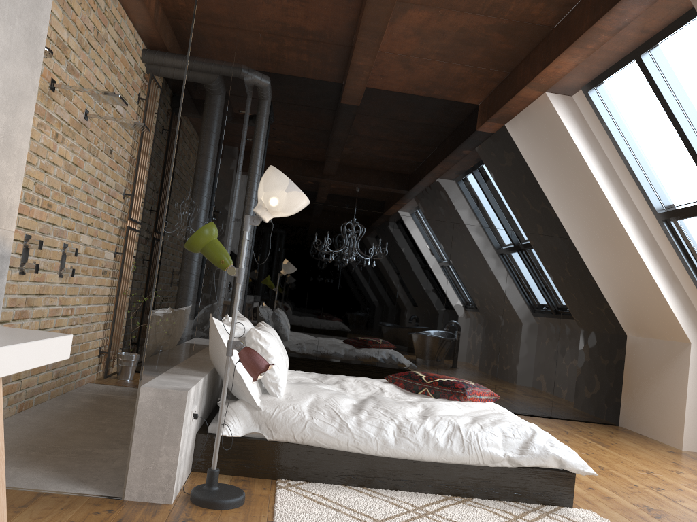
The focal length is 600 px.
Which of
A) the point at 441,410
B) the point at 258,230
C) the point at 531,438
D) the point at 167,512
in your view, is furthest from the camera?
the point at 258,230

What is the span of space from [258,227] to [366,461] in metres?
3.68

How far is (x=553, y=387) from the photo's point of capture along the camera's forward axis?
21.8 feet

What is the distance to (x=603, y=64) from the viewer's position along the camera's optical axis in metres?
4.97

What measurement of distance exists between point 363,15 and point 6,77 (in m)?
2.83

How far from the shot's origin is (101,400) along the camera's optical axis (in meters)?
4.64

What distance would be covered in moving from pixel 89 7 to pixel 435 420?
143 inches

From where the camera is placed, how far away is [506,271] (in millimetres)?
6681

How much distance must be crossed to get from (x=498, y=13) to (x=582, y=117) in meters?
1.56

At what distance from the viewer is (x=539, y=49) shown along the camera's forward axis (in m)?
5.10

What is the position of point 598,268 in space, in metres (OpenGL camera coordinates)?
(2.72, -0.09, -6.56)

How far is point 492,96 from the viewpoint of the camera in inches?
248

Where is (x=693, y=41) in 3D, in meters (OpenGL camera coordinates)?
(2.40, 1.53, -4.20)

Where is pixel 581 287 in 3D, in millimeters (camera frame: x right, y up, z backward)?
(2607, -293, -6750)

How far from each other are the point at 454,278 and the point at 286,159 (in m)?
2.25

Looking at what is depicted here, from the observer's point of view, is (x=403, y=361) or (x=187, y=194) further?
(x=403, y=361)

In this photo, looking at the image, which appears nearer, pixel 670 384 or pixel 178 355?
pixel 178 355

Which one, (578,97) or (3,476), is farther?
(578,97)

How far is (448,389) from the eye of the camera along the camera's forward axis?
4209 millimetres

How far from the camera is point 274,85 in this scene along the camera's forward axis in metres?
6.56

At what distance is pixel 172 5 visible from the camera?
5.25 m

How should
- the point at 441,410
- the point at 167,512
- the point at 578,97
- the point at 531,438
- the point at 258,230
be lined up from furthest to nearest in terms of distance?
1. the point at 258,230
2. the point at 578,97
3. the point at 441,410
4. the point at 531,438
5. the point at 167,512

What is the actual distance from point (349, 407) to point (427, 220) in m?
3.51
